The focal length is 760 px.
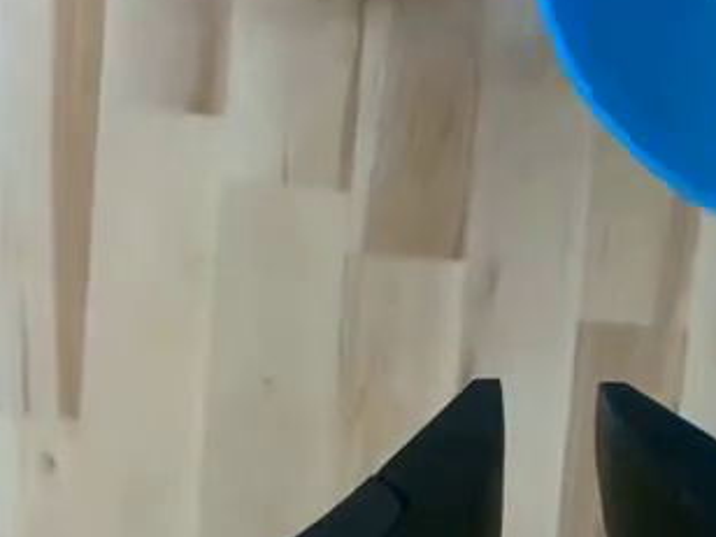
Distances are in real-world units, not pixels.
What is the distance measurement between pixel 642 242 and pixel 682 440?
0.701ft

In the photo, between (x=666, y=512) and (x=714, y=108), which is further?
(x=714, y=108)

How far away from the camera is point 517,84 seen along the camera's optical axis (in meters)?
0.281

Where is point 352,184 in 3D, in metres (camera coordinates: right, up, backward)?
(-0.001, 0.031, -0.286)

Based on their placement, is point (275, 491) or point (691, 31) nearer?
point (691, 31)

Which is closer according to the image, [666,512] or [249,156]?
[666,512]

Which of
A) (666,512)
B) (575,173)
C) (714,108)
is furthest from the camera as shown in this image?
(575,173)

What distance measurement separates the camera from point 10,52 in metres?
0.295

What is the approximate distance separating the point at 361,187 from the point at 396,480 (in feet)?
0.714

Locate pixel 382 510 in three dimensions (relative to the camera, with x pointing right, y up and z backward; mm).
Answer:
(2, -22, -68)

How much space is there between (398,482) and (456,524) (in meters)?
0.011

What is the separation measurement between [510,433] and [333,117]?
0.448 ft

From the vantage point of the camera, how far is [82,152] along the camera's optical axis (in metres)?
0.293

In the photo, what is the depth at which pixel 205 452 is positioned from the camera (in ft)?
0.957

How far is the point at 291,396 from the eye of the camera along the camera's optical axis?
0.289 m

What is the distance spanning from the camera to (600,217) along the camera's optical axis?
27.8 centimetres

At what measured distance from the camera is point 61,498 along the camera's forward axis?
29.6 cm

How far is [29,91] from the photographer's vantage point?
29.4 centimetres

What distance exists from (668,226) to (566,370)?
0.225ft

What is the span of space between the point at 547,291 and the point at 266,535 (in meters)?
0.141

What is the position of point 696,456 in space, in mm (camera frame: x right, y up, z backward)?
(36, -20, -74)

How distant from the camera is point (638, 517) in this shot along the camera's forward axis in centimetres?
8.0

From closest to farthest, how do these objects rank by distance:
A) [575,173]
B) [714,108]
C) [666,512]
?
[666,512], [714,108], [575,173]
